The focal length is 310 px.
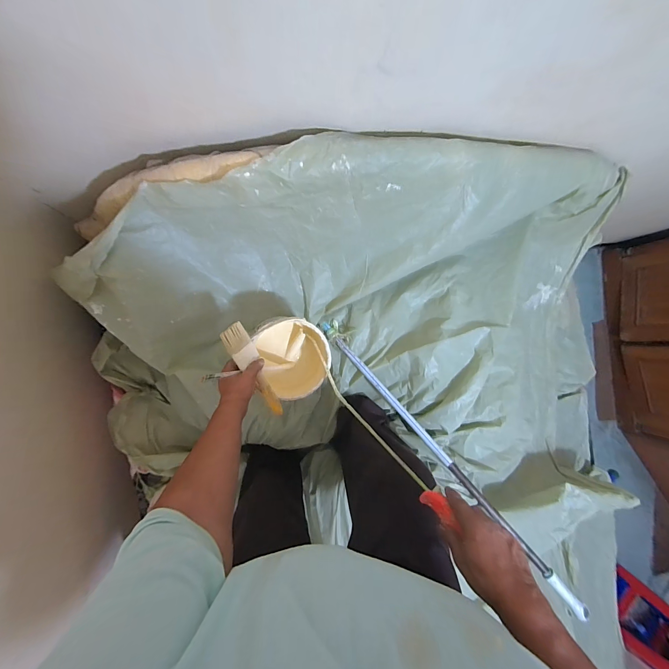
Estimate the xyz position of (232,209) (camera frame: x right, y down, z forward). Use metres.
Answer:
(-0.207, -0.254, 0.630)

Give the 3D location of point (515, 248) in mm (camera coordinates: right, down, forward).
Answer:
(489, -233, 834)

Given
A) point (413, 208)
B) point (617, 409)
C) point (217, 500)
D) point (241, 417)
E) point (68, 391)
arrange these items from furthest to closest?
1. point (617, 409)
2. point (68, 391)
3. point (413, 208)
4. point (241, 417)
5. point (217, 500)

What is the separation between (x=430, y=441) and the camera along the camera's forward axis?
765mm

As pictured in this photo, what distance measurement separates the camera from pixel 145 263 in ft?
2.08

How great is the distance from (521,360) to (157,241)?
92.6 centimetres

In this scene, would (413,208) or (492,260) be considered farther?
(492,260)

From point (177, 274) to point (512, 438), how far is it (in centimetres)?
92.1

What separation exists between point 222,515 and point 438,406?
1.953 ft

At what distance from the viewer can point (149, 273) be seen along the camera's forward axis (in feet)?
2.12

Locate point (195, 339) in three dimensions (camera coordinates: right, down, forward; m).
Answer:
(-0.331, 0.012, 0.739)

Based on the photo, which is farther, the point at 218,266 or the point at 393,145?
the point at 218,266

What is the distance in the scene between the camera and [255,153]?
0.56 meters

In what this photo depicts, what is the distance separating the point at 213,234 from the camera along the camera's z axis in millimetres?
670

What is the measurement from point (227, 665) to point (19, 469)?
0.78 m

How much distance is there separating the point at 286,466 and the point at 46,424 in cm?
58.9

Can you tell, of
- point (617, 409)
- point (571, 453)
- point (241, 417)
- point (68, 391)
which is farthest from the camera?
point (617, 409)

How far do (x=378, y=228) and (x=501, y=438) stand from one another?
620 millimetres

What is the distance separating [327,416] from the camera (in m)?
0.88

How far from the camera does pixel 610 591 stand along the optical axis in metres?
1.15

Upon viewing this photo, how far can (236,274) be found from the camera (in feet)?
2.42

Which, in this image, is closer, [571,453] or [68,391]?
[68,391]

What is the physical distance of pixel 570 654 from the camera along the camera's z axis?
0.984 ft
